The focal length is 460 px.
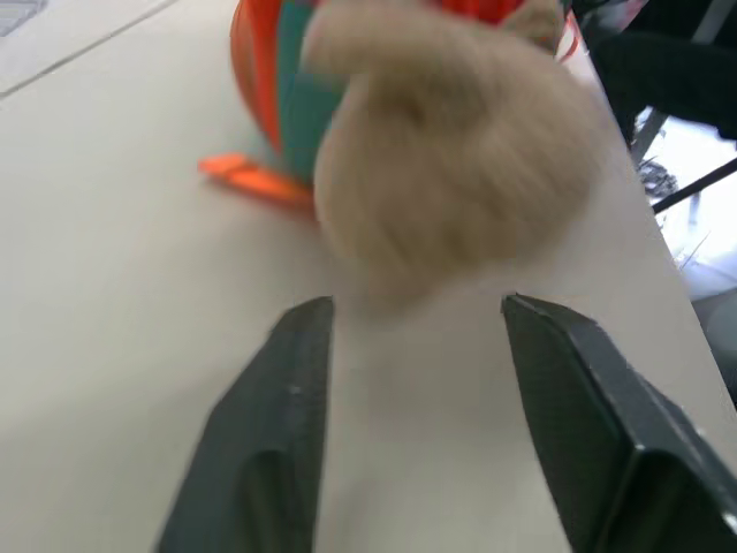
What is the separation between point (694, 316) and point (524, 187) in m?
0.152

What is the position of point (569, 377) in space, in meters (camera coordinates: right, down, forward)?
(0.031, 0.015, 0.070)

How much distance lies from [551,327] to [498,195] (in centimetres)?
4.0

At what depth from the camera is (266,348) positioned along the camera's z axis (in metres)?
0.075

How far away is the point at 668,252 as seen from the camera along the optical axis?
0.755 ft

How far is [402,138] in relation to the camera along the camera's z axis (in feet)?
0.363

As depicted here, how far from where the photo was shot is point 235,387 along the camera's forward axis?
0.224 ft

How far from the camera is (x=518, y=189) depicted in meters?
0.105

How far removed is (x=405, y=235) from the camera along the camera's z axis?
11.6cm

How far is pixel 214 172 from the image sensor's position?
0.702ft

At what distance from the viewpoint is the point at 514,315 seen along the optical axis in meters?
0.097

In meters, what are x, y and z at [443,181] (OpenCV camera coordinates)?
(0.018, -0.023, 0.109)

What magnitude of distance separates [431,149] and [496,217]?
2.3cm

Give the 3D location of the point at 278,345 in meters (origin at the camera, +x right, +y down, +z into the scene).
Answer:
(-0.015, 0.011, 0.074)

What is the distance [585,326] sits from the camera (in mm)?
76
